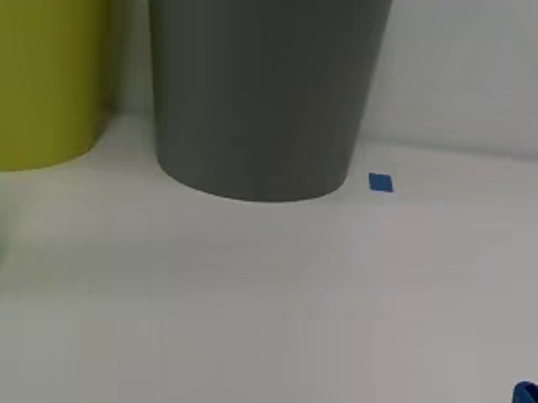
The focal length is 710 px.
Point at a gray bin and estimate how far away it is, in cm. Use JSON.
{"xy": [270, 18], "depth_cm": 45.6}
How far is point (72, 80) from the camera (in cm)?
53.0
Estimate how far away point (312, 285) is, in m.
0.421
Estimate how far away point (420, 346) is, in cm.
37.2
